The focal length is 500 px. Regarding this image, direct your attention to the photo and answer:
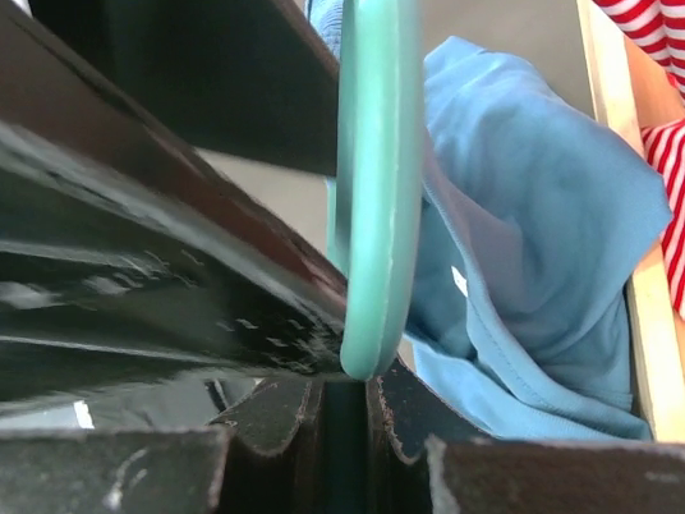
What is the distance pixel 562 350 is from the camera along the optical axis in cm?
29.9

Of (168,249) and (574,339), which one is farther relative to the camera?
(574,339)

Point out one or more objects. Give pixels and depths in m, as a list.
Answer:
- hook (376, 145): 0.067 m

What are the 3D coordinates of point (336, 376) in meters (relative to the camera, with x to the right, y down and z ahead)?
(-0.001, 0.024, 0.099)

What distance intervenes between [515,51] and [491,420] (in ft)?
0.920

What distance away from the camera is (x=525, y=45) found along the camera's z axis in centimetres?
38.7

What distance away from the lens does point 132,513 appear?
31mm

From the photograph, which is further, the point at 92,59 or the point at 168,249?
the point at 92,59

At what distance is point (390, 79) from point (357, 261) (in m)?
0.026

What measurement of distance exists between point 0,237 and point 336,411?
0.054 m

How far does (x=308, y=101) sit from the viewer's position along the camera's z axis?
0.362 ft

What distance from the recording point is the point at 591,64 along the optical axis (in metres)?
0.352

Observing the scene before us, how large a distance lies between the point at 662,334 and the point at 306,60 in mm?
243

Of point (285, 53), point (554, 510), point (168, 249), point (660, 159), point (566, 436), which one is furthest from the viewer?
point (660, 159)

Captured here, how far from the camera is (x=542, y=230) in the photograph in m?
0.310

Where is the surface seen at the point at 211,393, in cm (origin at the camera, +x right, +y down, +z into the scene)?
(-10.9, 11.4, 42.0)

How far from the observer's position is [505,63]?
1.110 feet

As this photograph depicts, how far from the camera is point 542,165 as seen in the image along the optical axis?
0.300 m
